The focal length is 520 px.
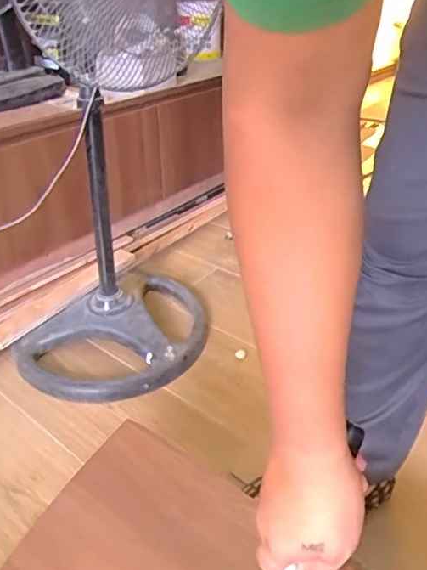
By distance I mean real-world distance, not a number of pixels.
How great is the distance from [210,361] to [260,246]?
747mm

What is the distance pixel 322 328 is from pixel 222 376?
0.687 metres

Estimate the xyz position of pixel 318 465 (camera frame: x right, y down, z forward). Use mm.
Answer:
(73, 122, 385)

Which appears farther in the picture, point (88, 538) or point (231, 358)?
point (231, 358)

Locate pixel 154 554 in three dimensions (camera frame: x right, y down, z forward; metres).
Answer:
(-0.055, 0.243, 0.520)

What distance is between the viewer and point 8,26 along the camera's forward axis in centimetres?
121.8

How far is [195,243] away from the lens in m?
1.454

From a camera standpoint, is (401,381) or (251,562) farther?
(401,381)

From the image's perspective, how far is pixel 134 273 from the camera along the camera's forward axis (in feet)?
4.233

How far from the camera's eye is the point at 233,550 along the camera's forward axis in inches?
19.90

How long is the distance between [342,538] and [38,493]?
1.955 feet

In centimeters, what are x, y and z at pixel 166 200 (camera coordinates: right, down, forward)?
(-15.2, -28.1, 165.7)

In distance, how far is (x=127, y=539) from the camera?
535mm

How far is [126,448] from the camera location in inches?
24.16

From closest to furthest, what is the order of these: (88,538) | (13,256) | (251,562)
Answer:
(251,562)
(88,538)
(13,256)

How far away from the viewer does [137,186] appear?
148.5cm

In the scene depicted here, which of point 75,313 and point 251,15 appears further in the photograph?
point 75,313

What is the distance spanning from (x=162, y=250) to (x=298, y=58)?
1149 millimetres

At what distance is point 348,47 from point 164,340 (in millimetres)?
856

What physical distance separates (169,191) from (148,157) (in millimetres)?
171

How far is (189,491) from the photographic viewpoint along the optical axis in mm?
565

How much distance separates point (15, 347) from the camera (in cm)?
105.2

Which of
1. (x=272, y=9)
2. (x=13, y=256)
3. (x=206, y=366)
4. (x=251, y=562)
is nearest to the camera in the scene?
(x=272, y=9)
